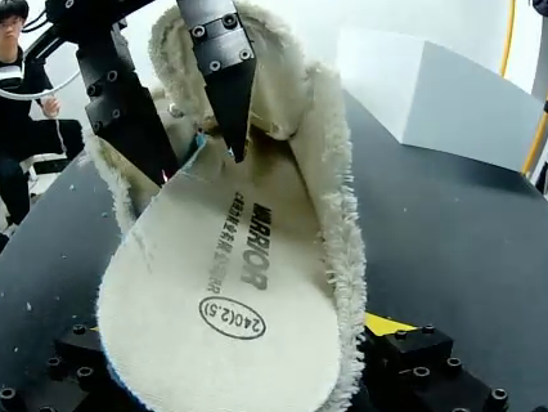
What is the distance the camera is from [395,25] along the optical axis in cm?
116.5

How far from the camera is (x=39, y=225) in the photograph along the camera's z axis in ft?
0.491

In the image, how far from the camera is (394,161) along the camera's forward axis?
0.274 m

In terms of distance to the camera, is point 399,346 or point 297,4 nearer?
point 399,346

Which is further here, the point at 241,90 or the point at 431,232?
the point at 431,232

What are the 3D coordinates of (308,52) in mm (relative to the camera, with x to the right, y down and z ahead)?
(195, -833, 1301)

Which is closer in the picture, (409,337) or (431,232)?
(409,337)

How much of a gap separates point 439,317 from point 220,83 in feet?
0.529

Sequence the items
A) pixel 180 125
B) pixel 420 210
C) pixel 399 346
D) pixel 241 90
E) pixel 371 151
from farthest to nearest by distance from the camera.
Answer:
pixel 371 151
pixel 420 210
pixel 180 125
pixel 241 90
pixel 399 346

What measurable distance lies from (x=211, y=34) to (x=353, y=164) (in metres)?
0.200

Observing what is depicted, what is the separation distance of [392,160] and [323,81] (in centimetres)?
20.9

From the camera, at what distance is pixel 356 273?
0.272 feet

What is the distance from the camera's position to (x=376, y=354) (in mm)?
72

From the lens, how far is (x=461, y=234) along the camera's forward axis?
186 mm

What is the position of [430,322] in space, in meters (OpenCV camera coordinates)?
(0.088, 0.063, 0.123)

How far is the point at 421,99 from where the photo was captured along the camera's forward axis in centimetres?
28.2

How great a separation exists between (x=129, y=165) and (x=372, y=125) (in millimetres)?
339

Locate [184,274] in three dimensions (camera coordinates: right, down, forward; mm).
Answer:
(-25, 20, 73)

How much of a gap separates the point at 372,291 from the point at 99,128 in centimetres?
15.9

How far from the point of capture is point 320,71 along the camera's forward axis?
99 mm

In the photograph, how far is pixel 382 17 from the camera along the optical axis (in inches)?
45.23

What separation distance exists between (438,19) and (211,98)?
177.4 centimetres

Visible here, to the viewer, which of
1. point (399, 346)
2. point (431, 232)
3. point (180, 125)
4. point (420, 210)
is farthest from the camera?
point (420, 210)
